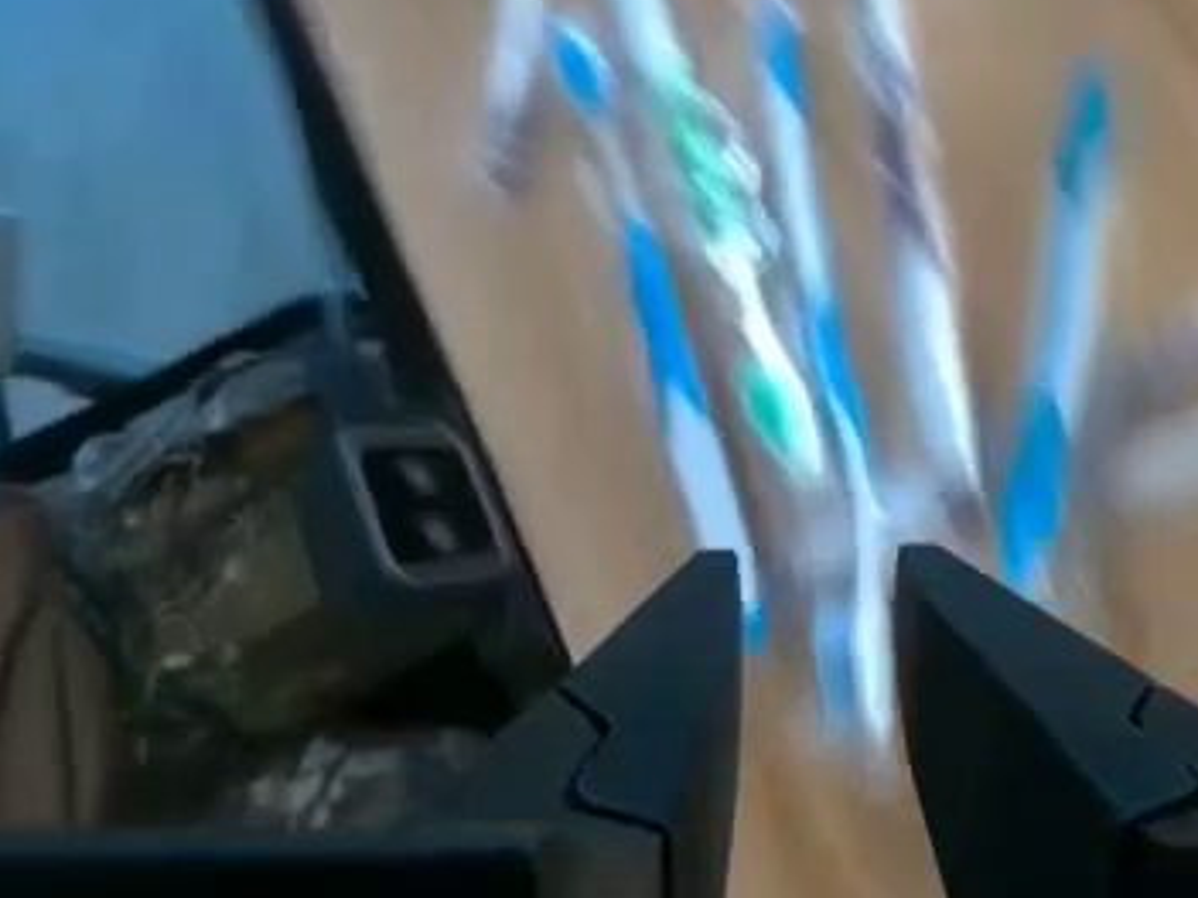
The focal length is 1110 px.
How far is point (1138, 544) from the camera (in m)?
0.24
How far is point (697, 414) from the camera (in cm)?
28.5
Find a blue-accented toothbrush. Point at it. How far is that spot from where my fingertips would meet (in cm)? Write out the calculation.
Where the fingertips would meet: at (835, 582), depth ≈ 10.9 cm
Blue-accented toothbrush: at (701, 476), depth ≈ 28.0 cm
Ahead = object depth − fingertip depth = 28.0 − 10.9 = 17.1 cm
Right of the fingertips ≈ -1.7 cm
Down from the fingertips ≈ 0.2 cm
Straight-line distance = √(ahead² + right² + down²) = √(17.1² + (-1.7)² + 0.2²) = 17.2 cm
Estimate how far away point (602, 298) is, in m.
0.31
